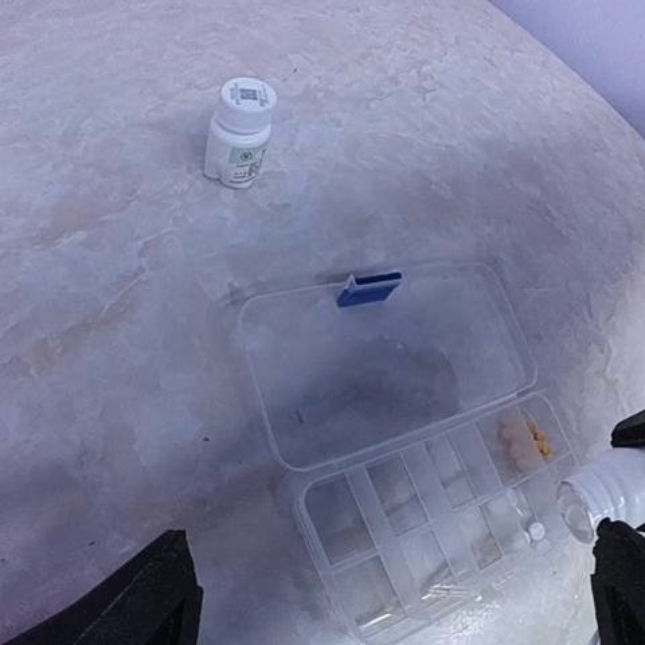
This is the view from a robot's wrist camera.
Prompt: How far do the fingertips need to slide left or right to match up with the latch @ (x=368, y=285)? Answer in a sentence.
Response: I need to move sideways to line up with the latch @ (x=368, y=285), and the move is 0.01 meters to the left.

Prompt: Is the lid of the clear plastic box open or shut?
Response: The lid of the clear plastic box is open.

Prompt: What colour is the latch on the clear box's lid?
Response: The latch is blue.

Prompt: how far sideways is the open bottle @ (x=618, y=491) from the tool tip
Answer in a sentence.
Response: The left/right gap between the gripper fingers and the open bottle @ (x=618, y=491) measures 0.08 meters to the right.

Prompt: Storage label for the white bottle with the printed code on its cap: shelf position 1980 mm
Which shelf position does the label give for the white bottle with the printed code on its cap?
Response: The label gives shelf position 1980 mm.

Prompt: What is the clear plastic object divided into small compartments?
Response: It is a pill organizer box.

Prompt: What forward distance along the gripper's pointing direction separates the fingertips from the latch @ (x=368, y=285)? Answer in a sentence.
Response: The approach-axis offset between the TCP and the latch @ (x=368, y=285) is 0.13 meters.

